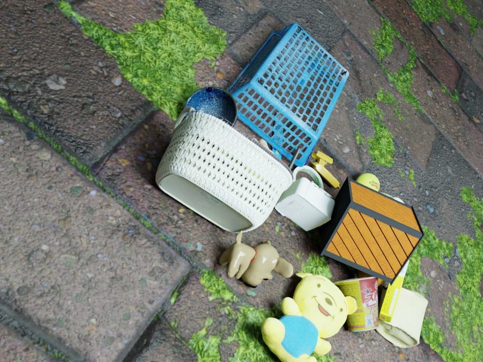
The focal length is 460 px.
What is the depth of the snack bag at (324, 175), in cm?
115.7
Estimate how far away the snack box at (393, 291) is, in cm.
105.7
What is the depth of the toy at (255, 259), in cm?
89.5
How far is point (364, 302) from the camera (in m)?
0.977
